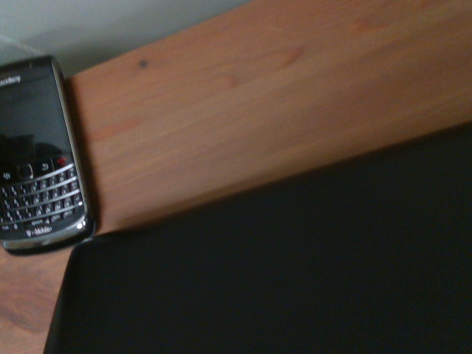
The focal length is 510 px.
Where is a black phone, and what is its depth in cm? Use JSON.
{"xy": [30, 158], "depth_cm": 28.1}
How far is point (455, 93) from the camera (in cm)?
27.0
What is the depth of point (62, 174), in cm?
28.0
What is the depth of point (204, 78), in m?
0.29
